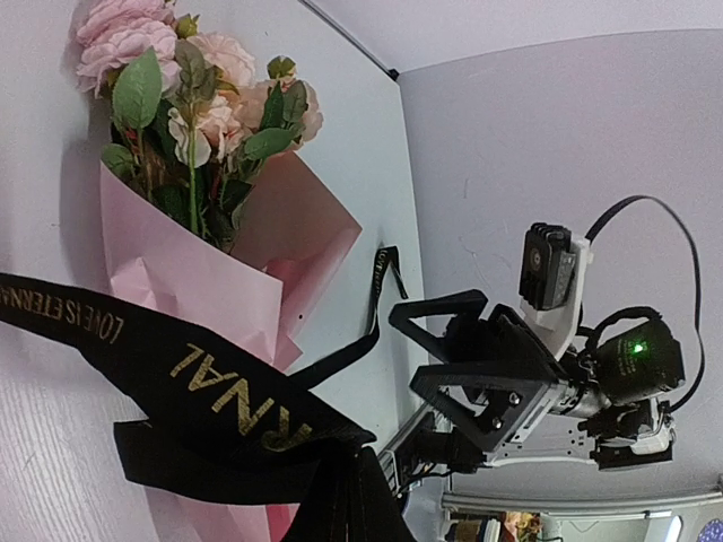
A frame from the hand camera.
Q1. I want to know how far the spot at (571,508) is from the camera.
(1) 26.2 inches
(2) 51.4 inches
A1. 1

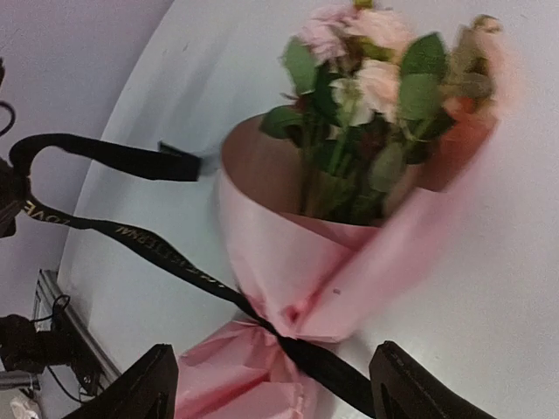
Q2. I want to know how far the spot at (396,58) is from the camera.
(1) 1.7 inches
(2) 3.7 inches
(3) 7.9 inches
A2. 3

